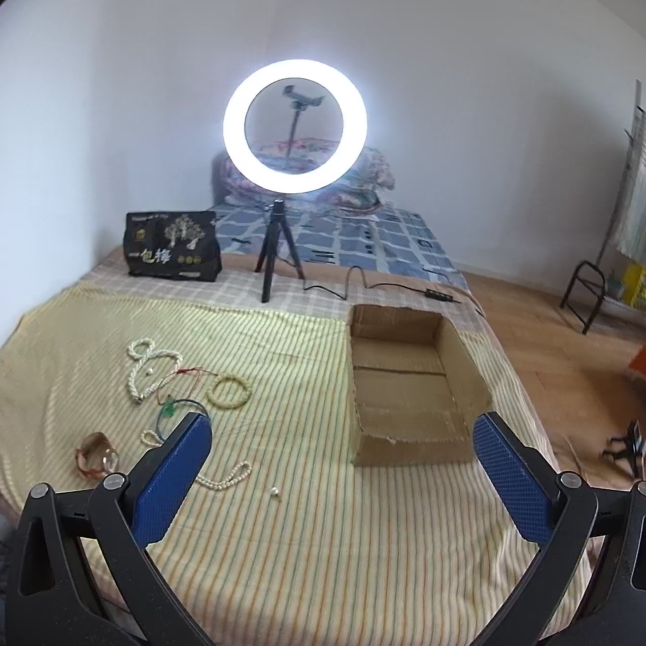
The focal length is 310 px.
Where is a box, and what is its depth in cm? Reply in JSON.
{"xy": [420, 390], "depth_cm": 44.1}
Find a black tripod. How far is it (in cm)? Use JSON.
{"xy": [302, 101], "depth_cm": 43.8}
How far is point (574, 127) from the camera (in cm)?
126.5
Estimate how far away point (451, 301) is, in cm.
71.1
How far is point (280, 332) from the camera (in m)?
0.516
